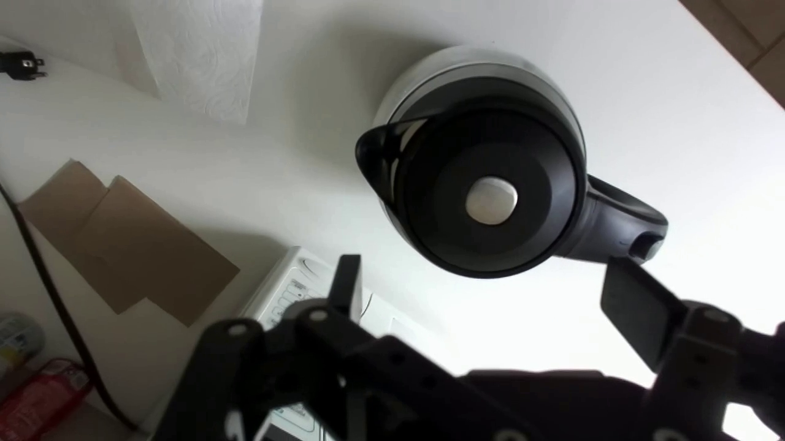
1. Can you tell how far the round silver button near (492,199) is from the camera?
24.1 cm
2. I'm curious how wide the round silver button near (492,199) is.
2.6 cm
